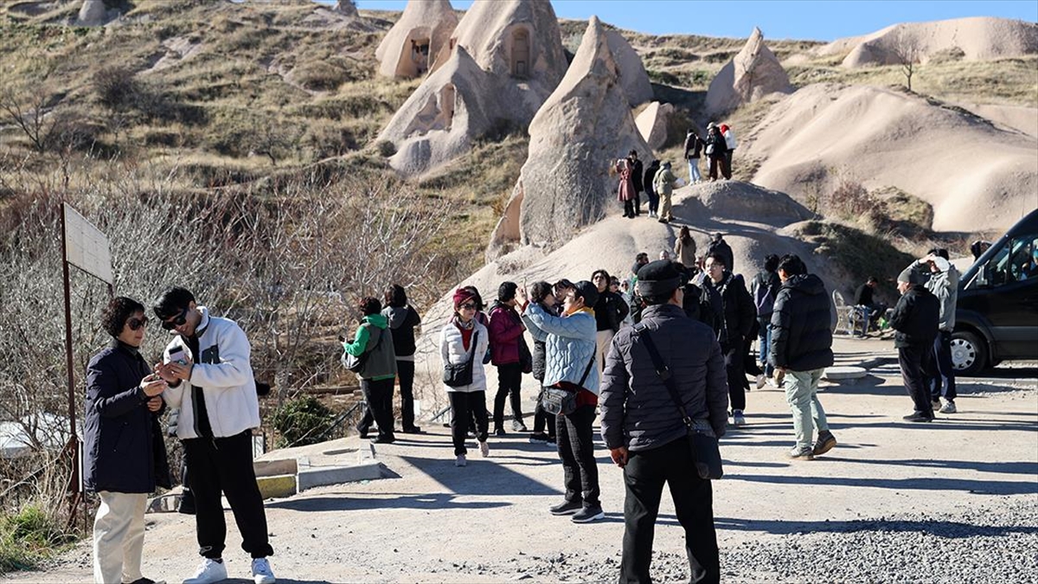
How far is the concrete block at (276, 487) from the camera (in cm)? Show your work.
Opposite edges: (258, 487), (297, 483)
True size ~ 32.9 cm
Size in pixels = sqrt((297 - 258)**2 + (487 - 483)**2) = 39 px
Focal length ~ 1100 px
Distance = focal length * true size / size in pixels = 1100 * 32.9 / 39 = 927.9 cm
